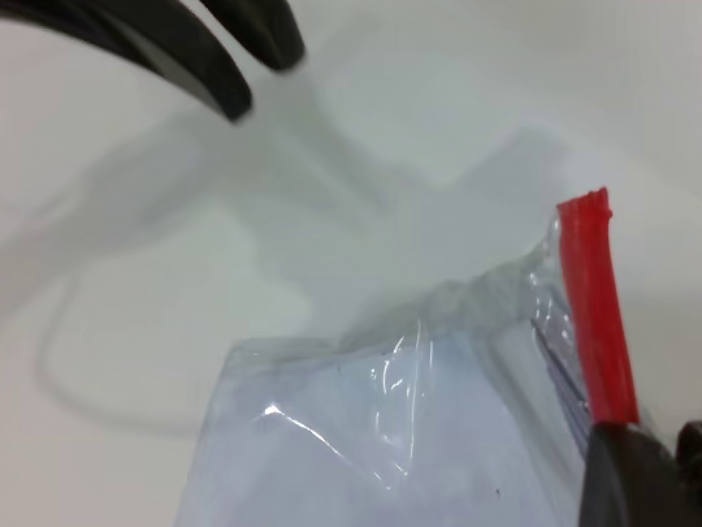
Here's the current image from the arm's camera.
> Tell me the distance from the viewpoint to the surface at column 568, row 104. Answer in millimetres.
300 mm
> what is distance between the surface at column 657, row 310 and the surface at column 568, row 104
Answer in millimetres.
95 mm
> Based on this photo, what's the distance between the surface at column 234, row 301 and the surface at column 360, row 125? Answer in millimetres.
94 mm
